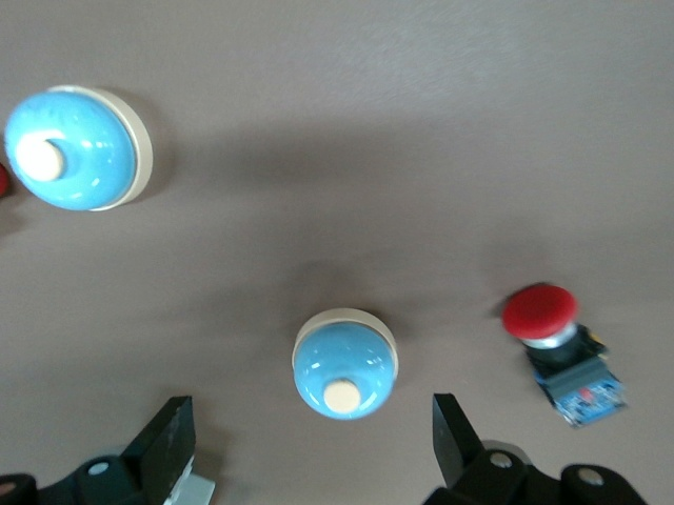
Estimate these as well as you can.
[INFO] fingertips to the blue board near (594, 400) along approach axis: 5.7 cm.
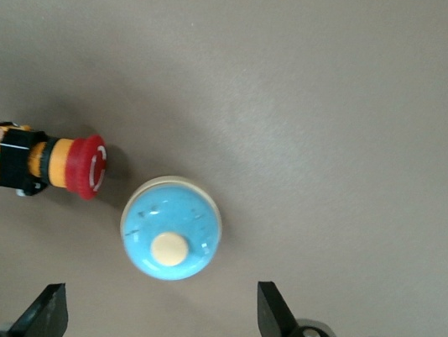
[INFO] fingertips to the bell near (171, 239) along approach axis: 2.0 cm.
